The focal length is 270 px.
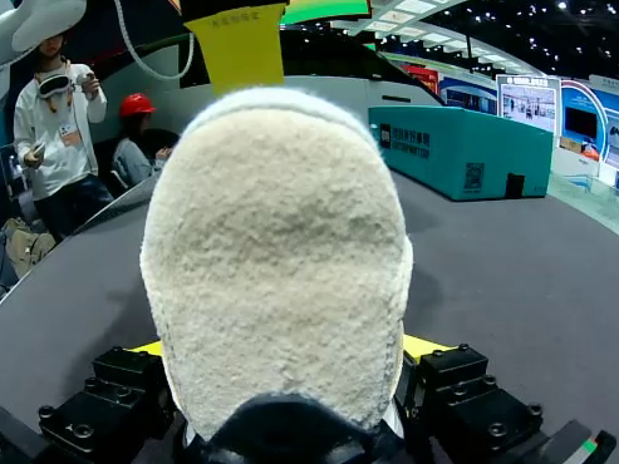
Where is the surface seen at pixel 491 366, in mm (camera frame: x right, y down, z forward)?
(105, 74, 110)

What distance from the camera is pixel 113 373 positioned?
5.7 cm

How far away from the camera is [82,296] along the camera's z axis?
175 millimetres

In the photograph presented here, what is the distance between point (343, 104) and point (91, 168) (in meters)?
2.220

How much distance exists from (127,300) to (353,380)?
200 mm

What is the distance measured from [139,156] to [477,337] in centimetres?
181.2

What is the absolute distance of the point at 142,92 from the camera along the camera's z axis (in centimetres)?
194.9

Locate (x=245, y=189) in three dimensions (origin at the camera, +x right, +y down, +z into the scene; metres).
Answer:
(-0.012, -0.008, 0.050)

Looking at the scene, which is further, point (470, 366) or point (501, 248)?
point (501, 248)

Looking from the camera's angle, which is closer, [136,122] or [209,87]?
[136,122]

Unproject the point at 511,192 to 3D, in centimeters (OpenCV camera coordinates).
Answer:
(36.0, -7.3, 36.9)

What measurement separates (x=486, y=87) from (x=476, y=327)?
22.412ft

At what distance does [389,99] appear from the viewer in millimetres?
2455

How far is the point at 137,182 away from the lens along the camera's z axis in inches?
54.12

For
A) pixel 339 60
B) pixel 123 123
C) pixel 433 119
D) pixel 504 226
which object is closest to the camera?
pixel 504 226

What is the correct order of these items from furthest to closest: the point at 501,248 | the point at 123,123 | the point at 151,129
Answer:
the point at 151,129 > the point at 123,123 > the point at 501,248

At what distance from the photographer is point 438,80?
169.58 inches

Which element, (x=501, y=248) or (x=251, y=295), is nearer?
(x=251, y=295)

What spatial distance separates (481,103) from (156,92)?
6014 mm

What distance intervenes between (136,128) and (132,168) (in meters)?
0.334

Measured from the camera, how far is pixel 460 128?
31.8 cm

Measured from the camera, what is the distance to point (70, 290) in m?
0.182

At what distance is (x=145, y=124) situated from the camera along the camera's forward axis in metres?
1.502
